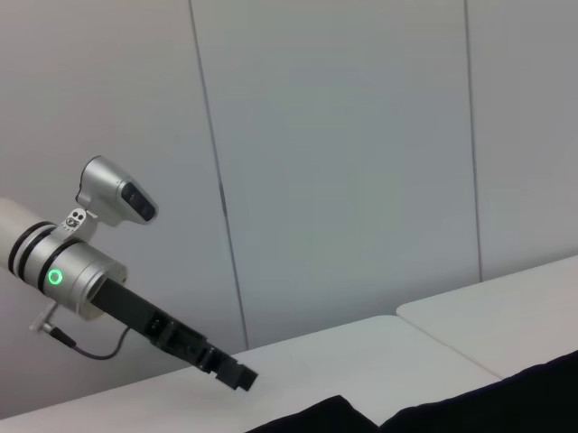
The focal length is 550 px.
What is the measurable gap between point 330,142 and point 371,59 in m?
0.130

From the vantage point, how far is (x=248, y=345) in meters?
0.818

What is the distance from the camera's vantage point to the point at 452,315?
774 mm

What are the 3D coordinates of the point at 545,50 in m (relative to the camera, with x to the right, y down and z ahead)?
(0.387, -0.260, 0.855)

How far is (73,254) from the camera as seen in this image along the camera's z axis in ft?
1.602

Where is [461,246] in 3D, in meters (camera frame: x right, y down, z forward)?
(0.271, 0.046, 0.889)

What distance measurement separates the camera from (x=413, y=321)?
30.36 inches

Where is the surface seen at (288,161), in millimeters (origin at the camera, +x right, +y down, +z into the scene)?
(-8, -81, 780)

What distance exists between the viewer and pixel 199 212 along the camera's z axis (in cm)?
76.1

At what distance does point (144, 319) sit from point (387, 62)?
513 millimetres

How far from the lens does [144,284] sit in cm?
76.2

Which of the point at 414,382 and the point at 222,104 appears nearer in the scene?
the point at 414,382

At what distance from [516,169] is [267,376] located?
522 millimetres

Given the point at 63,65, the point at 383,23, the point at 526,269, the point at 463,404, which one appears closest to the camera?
the point at 463,404

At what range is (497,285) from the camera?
2.823 ft

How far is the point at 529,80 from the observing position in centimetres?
85.8

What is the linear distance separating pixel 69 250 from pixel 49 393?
364mm

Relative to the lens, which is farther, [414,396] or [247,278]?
[247,278]

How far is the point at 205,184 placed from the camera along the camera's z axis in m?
0.755

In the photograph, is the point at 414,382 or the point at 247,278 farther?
the point at 247,278

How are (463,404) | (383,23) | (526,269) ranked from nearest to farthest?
(463,404)
(383,23)
(526,269)

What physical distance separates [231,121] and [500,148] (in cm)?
43.0

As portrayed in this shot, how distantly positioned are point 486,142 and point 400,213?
0.579 ft
